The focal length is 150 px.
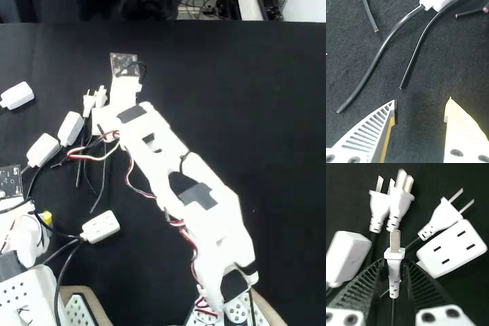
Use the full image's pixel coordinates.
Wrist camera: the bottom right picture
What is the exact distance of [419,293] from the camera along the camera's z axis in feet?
0.31

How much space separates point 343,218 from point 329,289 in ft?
0.26

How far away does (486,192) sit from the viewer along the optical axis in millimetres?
125

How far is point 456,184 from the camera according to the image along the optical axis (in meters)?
0.13

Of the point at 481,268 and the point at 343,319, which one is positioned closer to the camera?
the point at 343,319

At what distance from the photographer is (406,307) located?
0.469 feet

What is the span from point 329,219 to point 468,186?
5.61 inches

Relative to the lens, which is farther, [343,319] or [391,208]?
[391,208]

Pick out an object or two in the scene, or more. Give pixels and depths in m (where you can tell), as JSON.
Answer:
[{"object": "plain white block", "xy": [347, 252]}, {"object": "white two-prong plug", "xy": [392, 252], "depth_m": 0.124}, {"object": "white outlet block", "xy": [455, 248]}]

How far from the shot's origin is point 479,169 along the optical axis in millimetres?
127

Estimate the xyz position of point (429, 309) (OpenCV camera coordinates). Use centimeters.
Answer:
(1.1, 3.3, 8.0)

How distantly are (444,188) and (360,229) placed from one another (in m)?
0.09

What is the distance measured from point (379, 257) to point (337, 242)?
0.04 meters

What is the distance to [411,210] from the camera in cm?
14.2

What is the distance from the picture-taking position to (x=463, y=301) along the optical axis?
12.8 cm

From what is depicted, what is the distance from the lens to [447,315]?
7.8 cm

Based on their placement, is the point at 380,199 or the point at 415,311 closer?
the point at 415,311

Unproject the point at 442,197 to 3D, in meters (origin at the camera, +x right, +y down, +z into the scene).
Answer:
(0.030, -0.041, 0.135)
